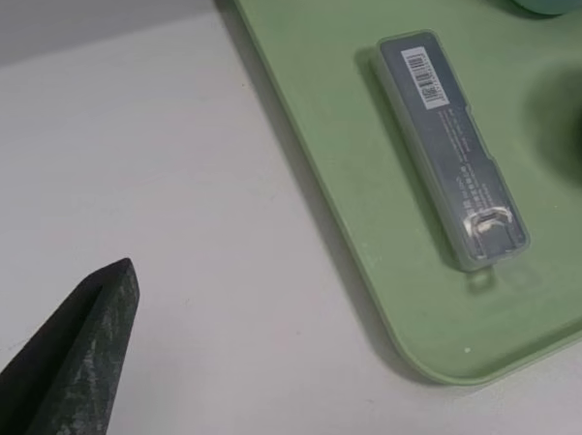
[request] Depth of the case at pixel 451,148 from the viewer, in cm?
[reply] Looks like 30.3 centimeters.
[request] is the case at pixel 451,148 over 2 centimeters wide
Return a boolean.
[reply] true
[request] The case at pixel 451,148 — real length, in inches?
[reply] 4.9 inches end to end.
